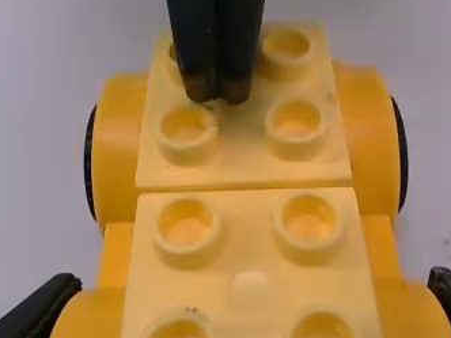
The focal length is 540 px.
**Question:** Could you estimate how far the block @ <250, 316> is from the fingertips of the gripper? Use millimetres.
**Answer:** 30 mm

